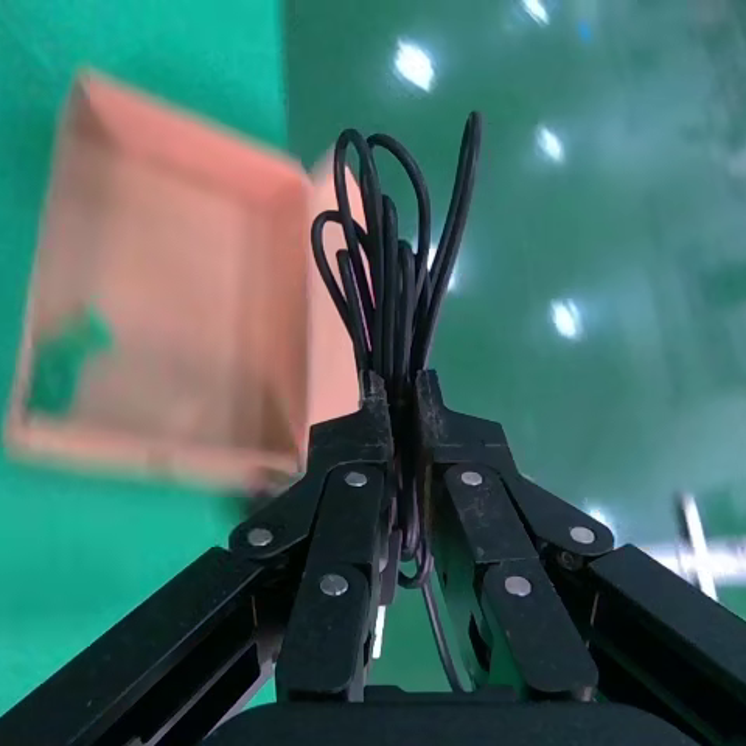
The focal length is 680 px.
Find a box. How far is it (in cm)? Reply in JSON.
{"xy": [184, 358], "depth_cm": 43.9}
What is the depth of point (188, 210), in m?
0.471
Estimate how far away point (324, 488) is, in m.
0.114
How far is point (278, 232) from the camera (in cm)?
51.3
